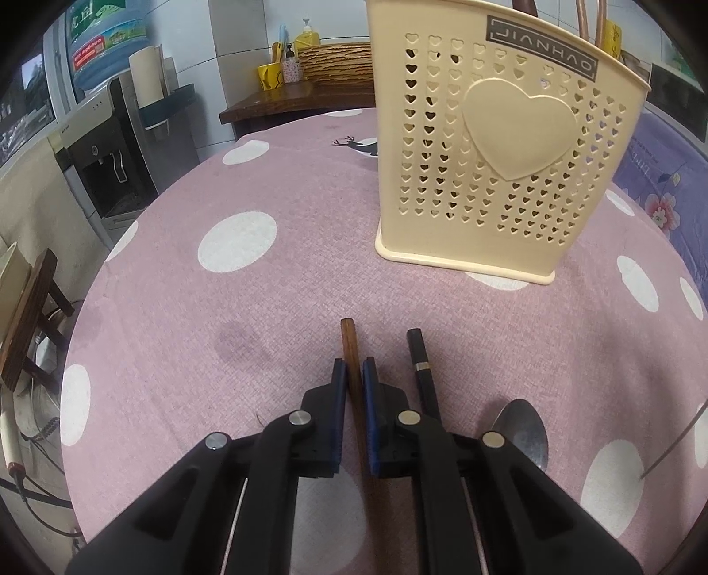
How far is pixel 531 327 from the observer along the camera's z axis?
0.14 meters

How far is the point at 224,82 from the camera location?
0.55 metres

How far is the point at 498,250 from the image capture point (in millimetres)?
150

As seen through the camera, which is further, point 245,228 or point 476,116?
point 245,228

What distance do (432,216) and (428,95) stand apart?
71mm

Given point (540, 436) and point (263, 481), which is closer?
point (263, 481)

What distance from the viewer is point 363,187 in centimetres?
23.2

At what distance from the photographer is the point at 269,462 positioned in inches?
2.29

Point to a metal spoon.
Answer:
[522, 429]

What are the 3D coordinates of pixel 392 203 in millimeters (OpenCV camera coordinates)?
(21, -52, 143)

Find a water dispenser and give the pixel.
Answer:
[115,146]

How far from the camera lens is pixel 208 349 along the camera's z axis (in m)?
0.14

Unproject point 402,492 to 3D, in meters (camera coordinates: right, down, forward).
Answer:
(0.020, 0.083, 0.093)

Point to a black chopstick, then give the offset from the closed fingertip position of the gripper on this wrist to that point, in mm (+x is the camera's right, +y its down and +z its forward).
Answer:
(421, 363), offset (32, -3, -5)

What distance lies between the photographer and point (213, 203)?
23.7 centimetres

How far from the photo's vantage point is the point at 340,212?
209mm

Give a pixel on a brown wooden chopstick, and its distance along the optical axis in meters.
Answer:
(350, 345), 0.134 meters

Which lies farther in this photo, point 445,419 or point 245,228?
point 245,228

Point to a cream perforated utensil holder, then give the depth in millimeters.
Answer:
(500, 146), 97 millimeters

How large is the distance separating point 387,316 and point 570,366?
0.12m

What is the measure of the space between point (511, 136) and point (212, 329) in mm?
191

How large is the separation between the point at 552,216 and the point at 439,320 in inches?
3.62
